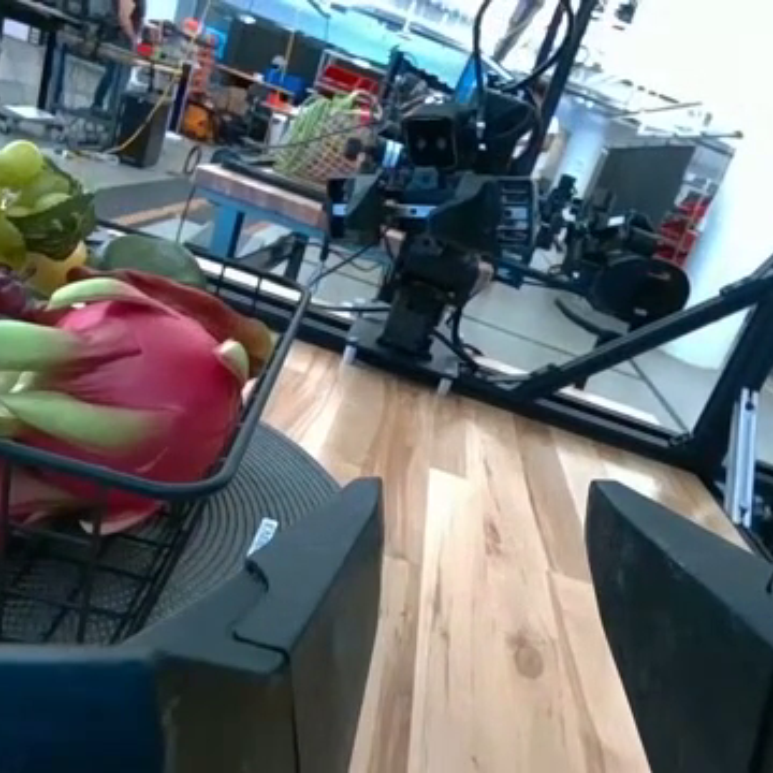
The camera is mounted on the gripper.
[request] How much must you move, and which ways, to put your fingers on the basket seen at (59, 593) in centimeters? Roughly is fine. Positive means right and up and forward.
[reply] [-18, -13, 16]
